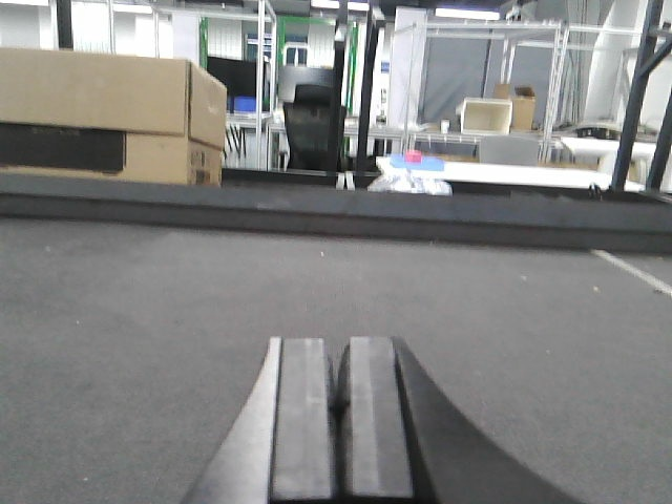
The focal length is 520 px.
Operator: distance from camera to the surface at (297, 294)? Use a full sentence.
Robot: The z-distance from the camera to the surface at (297, 294) is 63.8 cm.
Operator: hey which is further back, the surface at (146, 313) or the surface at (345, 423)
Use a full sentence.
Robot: As for the surface at (146, 313) and the surface at (345, 423), the farther away is the surface at (146, 313).
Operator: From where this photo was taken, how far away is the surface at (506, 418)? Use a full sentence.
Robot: The camera's distance to the surface at (506, 418) comes out to 41.2 cm.
